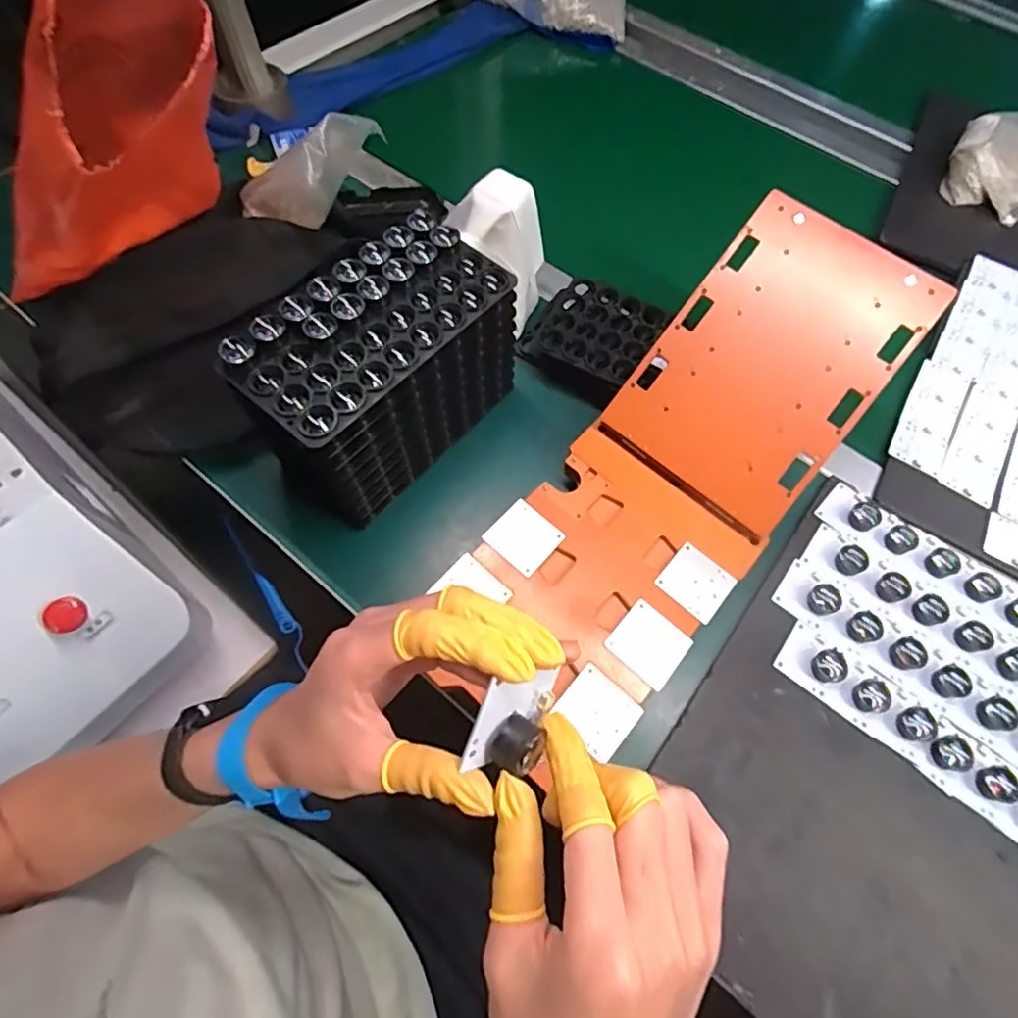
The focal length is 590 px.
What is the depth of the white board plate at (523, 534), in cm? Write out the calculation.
Endpoints: (498, 519), (546, 560)
True size ≈ 4.9 cm
Size in the image = √((546 - 498)² + (560 - 519)²) = 63 px
Depth = focal length × true size / size in the image = 590 × 4.9 / 63 = 45.9 cm
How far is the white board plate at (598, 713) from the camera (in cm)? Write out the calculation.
Endpoints: (565, 689), (624, 739)
True size ≈ 5.2 cm
Size in the image = √((624 - 565)² + (739 - 689)²) = 77 px
Depth = focal length × true size / size in the image = 590 × 5.2 / 77 = 39.8 cm
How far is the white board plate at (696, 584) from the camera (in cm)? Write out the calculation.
Endpoints: (668, 561), (722, 603)
True size ≈ 5.1 cm
Size in the image = √((722 - 668)² + (603 - 561)²) = 68 px
Depth = focal length × true size / size in the image = 590 × 5.1 / 68 = 44.2 cm
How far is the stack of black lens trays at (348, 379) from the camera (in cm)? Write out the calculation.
Endpoints: (291, 485), (508, 271)
True size ≈ 23.8 cm
Size in the image = √((508 - 291)² + (485 - 271)²) = 305 px
Depth = focal length × true size / size in the image = 590 × 23.8 / 305 = 46.0 cm
